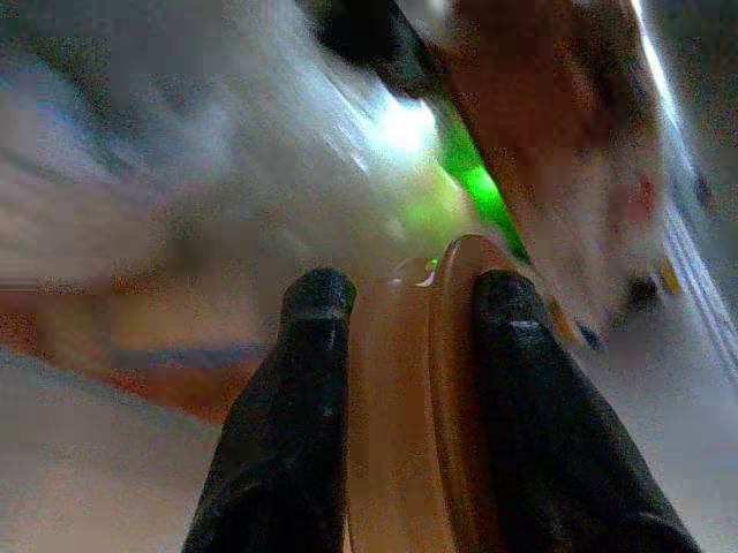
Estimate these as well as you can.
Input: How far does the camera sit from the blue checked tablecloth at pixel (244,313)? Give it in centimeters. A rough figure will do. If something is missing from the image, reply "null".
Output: null
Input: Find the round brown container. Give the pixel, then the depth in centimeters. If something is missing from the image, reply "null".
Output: (415,404), 7 centimetres
